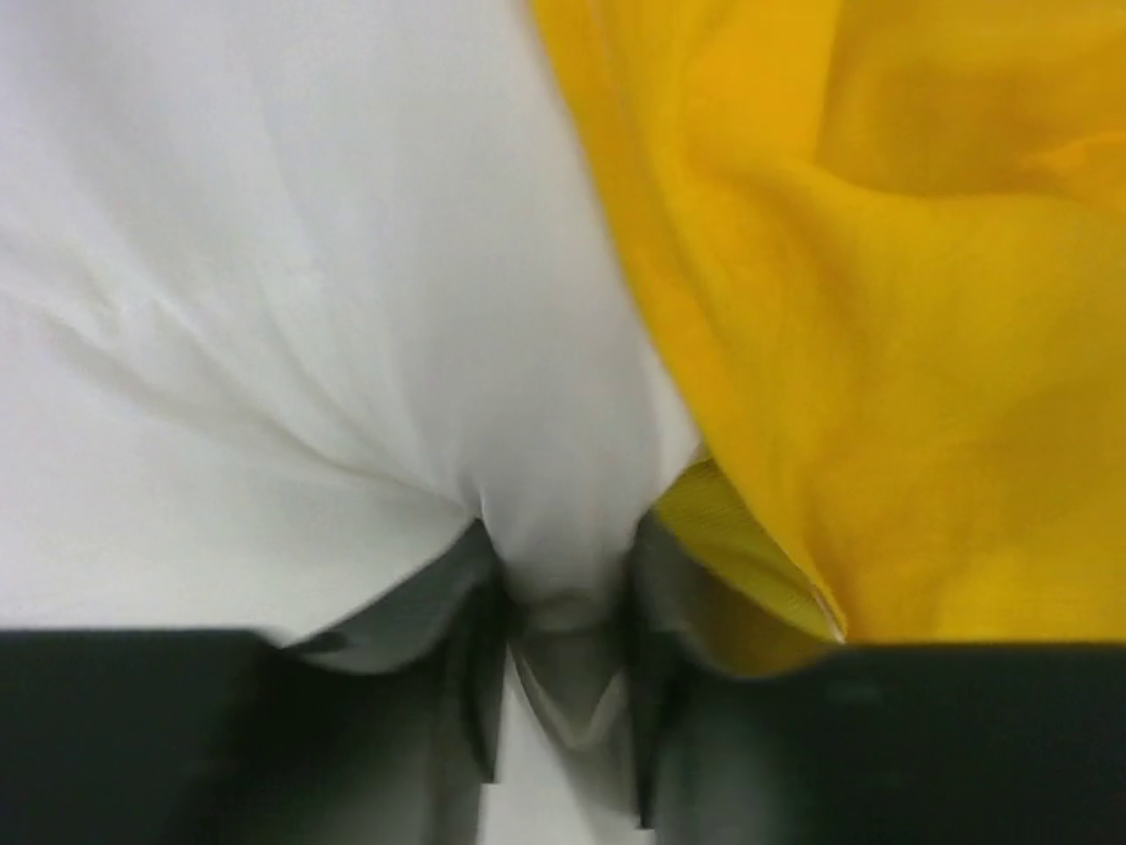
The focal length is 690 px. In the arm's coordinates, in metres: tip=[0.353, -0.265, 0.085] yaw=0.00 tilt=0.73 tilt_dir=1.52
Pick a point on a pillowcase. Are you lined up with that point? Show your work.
Pillowcase: pixel (915, 352)
Where the gripper would land if lowered vertically: (565, 511)
Error right in the image ≈ 0.071 m
Error up in the image ≈ 0.034 m
Image right, in the arm's axes = (cos(yaw), sin(yaw)) = (cos(0.00), sin(0.00)) = (1.000, 0.000)
Image up, in the arm's axes = (-sin(yaw), cos(yaw)) = (0.000, 1.000)
Move = error right × image right + error up × image up = 0.071 × (1.000, 0.000) + 0.034 × (0.000, 1.000) = (0.071, 0.034) m
Target = tip + move = (0.353, -0.265) + (0.071, 0.034) = (0.424, -0.231) m
Length of the move = √(0.071² + 0.034²) = 0.079 m
Lined up (within 0.02 m)? 0.079 ≥ 0.02, so no
